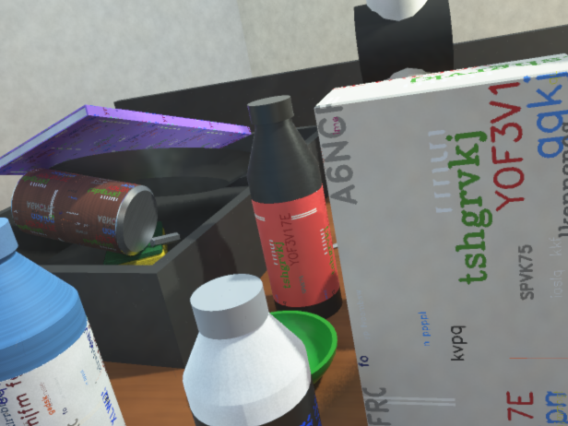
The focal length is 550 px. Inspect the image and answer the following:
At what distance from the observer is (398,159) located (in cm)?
21.0

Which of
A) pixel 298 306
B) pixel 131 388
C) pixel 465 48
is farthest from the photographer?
pixel 465 48

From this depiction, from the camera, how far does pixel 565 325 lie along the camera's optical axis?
0.217m

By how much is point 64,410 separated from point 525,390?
0.207 metres

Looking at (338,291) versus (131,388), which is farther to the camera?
(338,291)

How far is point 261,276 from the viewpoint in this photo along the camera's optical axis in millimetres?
495

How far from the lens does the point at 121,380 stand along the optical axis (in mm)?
384

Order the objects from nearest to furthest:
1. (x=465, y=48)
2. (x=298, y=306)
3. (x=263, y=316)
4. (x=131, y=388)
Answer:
(x=263, y=316), (x=131, y=388), (x=298, y=306), (x=465, y=48)

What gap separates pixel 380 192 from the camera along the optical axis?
21.7 cm

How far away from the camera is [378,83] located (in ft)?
0.767

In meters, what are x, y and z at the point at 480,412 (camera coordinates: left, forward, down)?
(-0.087, 0.243, 0.088)

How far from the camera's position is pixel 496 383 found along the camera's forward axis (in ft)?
0.771

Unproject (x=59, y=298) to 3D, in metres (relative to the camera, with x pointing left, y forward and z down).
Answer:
(0.106, 0.260, 0.040)

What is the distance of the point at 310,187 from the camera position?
0.377 meters

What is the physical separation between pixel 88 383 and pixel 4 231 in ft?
0.272

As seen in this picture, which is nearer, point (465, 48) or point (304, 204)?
point (304, 204)

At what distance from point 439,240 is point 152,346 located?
24.2cm

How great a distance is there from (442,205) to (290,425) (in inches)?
4.19

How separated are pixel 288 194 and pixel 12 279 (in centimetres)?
18.1

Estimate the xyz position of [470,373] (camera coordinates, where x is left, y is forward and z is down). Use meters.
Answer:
(-0.081, 0.237, 0.069)

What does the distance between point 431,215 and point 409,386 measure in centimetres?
8.4

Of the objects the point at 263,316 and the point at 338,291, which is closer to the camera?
the point at 263,316

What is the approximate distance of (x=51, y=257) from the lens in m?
0.641
